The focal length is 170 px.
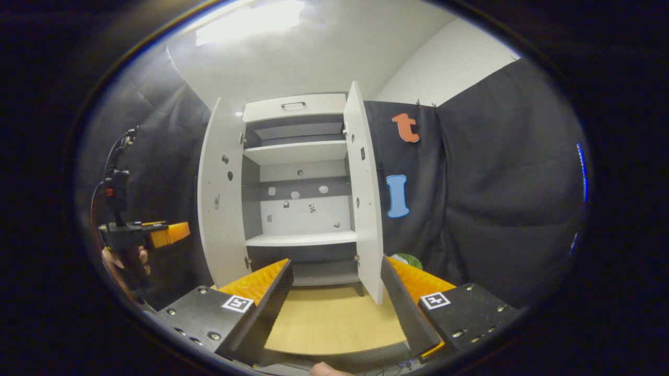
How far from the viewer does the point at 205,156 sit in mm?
287

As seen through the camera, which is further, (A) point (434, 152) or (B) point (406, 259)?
(A) point (434, 152)

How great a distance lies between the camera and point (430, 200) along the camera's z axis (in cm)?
104.1

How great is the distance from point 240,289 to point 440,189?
128.5 cm

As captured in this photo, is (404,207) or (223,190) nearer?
(223,190)

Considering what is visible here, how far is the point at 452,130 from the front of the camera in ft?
3.031

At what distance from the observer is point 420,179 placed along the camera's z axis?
1061mm

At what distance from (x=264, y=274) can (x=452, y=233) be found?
50.54 inches

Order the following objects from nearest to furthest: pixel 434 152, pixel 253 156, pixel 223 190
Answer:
pixel 223 190
pixel 253 156
pixel 434 152

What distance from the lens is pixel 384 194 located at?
1066 millimetres

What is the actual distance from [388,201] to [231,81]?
217.8 centimetres

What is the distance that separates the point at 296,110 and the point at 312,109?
2.66 inches

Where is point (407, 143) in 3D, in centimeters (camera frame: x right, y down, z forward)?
(50.9, -39.2, 106.2)

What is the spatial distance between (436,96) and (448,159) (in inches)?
28.29

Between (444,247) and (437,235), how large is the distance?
134mm

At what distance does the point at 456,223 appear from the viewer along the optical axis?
94.7cm

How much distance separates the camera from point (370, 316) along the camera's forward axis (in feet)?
1.508

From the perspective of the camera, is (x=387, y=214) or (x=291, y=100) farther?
(x=387, y=214)

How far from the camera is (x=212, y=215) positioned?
0.314 metres

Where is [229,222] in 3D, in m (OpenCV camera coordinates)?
(-0.296, 0.096, 0.394)

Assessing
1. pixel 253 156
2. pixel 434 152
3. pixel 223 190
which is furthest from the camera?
pixel 434 152

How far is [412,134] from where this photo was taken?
1057 mm

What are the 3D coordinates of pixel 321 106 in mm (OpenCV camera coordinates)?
(-56, -398, 600)
